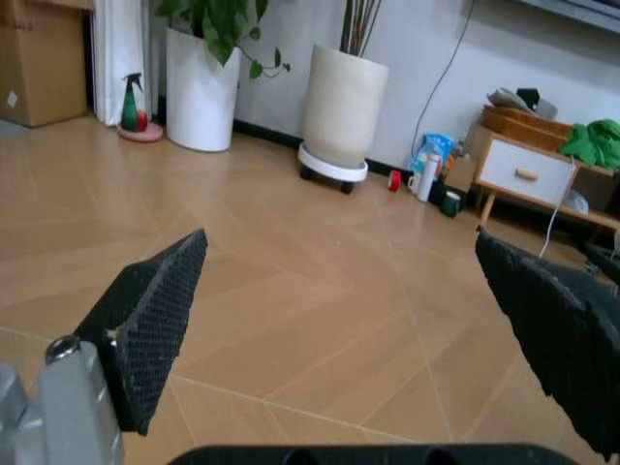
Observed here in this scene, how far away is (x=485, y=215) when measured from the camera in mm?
1857

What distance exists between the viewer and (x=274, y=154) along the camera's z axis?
75.94 inches

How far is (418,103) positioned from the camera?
2002mm

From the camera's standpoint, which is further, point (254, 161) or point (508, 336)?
point (254, 161)

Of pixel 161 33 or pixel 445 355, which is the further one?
pixel 161 33

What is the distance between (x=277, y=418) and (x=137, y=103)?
150.0cm

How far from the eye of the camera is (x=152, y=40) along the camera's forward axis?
5.661 feet

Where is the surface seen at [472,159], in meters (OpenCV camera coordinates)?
(0.981, -0.338, 1.860)

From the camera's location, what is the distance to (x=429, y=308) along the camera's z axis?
1.037 metres

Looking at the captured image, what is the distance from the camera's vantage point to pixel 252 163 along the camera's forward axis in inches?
67.37

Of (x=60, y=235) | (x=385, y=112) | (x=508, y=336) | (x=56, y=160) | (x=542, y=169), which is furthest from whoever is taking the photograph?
(x=385, y=112)

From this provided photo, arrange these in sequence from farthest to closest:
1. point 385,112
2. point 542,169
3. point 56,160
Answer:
point 385,112, point 542,169, point 56,160

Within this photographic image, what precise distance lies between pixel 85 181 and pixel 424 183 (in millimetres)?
1678

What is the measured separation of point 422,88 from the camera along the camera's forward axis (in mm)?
1976

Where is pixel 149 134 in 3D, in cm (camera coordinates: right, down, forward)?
(-81.1, -38.7, 159.3)

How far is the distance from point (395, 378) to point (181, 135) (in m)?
1.393

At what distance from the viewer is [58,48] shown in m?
1.412

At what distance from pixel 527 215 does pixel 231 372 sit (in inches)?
88.60

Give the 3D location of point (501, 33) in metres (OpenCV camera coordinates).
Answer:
(1.156, -0.903, 1.853)

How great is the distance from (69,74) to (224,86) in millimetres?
733

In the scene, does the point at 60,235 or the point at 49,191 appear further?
the point at 49,191

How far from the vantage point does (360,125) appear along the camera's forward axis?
1561mm

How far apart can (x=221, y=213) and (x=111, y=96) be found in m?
0.894
